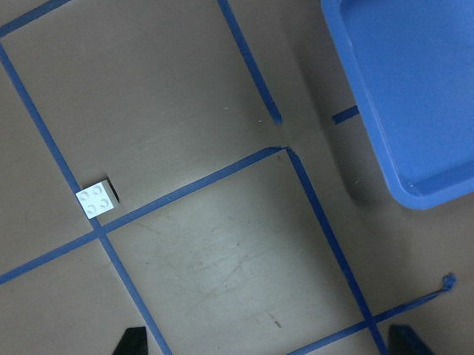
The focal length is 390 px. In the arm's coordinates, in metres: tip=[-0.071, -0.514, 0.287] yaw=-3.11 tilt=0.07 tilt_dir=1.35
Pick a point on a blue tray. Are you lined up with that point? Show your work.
Blue tray: pixel (421, 49)
Going straight down, the gripper lands at: (254, 196)
Offset right in the image: about 0.181 m
Offset up in the image: about 0.160 m
Image right, in the arm's axes = (cos(yaw), sin(yaw)) = (cos(-3.11), sin(-3.11)) = (-1.000, -0.032)
Image up, in the arm's axes = (-sin(yaw), cos(yaw)) = (0.032, -1.000)
Move = offset right * image right + offset up * image up = 0.181 * (-1.000, -0.032) + 0.160 * (0.032, -1.000) = (-0.176, -0.166) m
Goal = tip + move = (-0.071, -0.514) + (-0.176, -0.166) = (-0.247, -0.680) m
Distance to move = sqrt((-0.176)^2 + (-0.166)^2) = 0.242 m
Lined up (within 0.02 m)? 0.242 >= 0.02, so no
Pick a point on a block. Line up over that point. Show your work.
Block: pixel (96, 199)
Going straight down, the gripper lands at: (254, 196)
Offset right in the image: about -0.180 m
Offset up in the image: about 0.000 m
Image right, in the arm's axes = (cos(yaw), sin(yaw)) = (cos(-3.11), sin(-3.11)) = (-1.000, -0.032)
Image up, in the arm's axes = (-sin(yaw), cos(yaw)) = (0.032, -1.000)
Move = offset right * image right + offset up * image up = -0.180 * (-1.000, -0.032) + 0.000 * (0.032, -1.000) = (0.180, 0.006) m
Goal = tip + move = (-0.071, -0.514) + (0.180, 0.006) = (0.109, -0.508) m
Distance to move = sqrt(0.180^2 + 0.006^2) = 0.180 m
Lined up before moving (within 0.02 m)? 0.180 >= 0.02, so no
